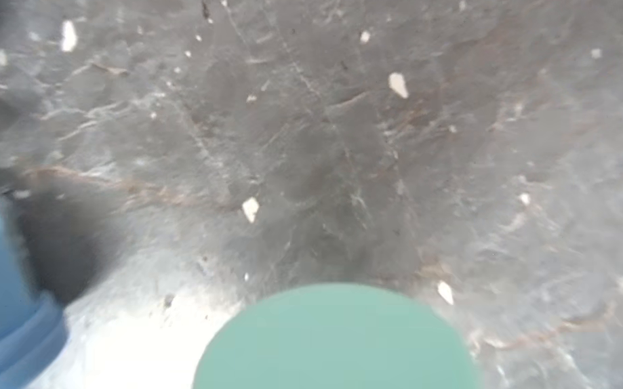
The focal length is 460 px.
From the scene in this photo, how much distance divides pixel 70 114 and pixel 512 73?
0.380 feet

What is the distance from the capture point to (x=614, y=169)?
122mm

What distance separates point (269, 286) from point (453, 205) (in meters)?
0.055

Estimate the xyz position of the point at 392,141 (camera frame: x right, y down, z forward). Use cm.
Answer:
(2.2, -1.4, 12.1)

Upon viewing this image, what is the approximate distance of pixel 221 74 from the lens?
0.383 ft

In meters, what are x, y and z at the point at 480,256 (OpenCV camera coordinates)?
(0.048, 0.016, 0.129)

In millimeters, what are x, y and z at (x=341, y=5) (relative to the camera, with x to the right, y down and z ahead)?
(8, -45, 112)

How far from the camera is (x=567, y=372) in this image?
138 mm

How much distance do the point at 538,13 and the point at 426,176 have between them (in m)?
0.050

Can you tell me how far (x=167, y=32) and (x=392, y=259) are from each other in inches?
3.23

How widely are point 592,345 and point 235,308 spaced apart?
0.105 metres

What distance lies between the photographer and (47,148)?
0.401 ft

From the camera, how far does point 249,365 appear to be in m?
0.076

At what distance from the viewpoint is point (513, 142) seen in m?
0.121

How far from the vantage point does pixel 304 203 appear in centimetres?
12.5

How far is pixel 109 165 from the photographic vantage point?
0.123 m

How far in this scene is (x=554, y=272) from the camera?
0.130 meters

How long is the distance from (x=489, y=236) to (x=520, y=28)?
0.054 metres
